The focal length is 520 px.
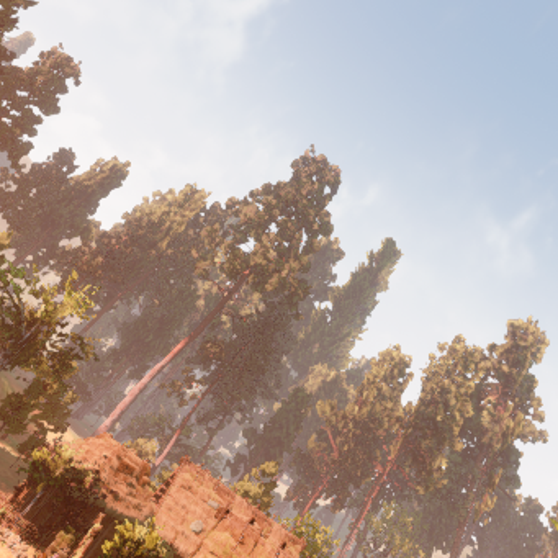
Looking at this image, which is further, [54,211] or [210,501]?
[54,211]

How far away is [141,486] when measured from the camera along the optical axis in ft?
140

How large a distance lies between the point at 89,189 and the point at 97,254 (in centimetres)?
1251

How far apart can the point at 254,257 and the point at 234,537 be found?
164 feet

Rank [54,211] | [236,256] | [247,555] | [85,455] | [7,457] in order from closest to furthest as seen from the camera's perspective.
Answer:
1. [247,555]
2. [85,455]
3. [7,457]
4. [236,256]
5. [54,211]

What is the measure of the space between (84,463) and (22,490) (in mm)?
5366

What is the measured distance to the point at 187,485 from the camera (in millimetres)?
46522

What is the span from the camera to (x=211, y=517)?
1799 inches

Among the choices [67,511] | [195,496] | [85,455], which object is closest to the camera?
[67,511]

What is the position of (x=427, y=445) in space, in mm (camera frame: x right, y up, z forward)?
(23349, -24671, 80888)

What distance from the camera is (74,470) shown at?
3751 cm

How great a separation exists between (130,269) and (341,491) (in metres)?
43.8

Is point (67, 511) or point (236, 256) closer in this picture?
point (67, 511)

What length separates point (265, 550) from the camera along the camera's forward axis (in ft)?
92.6

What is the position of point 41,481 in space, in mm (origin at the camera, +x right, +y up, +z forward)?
(-14121, -12130, 38087)

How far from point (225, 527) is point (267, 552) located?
7.84ft

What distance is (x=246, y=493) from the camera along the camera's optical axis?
56773 mm

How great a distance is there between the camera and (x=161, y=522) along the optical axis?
142 feet

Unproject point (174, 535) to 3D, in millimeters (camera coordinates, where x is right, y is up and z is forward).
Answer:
(-6841, -18065, 43021)

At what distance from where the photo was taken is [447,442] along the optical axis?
263 feet

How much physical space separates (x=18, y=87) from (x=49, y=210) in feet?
59.2

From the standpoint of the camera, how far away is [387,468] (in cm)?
8001

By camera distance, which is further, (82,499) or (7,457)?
(7,457)
